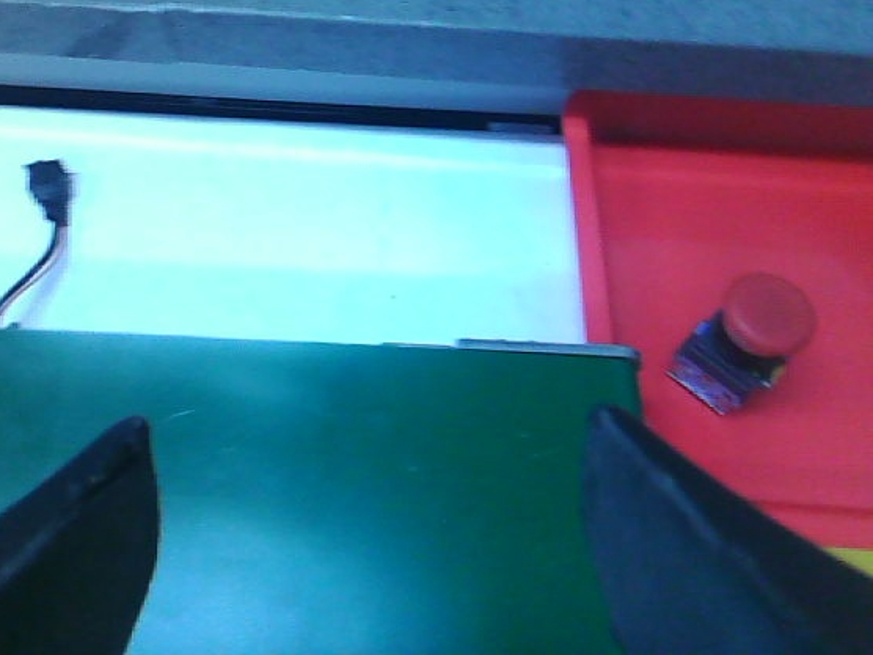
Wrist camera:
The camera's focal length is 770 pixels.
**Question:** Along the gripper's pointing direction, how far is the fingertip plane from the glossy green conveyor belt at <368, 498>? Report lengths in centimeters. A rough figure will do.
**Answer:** roughly 15cm

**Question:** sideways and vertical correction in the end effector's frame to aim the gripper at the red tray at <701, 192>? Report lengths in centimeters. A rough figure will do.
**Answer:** 19cm to the right, 5cm down

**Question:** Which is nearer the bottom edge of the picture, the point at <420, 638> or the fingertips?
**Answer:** the point at <420, 638>

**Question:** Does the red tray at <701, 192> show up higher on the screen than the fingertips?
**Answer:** yes

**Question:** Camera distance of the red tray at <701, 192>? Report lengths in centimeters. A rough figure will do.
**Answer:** roughly 46cm

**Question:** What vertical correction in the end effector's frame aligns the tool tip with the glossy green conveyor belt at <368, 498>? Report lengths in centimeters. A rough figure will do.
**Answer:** 12cm down

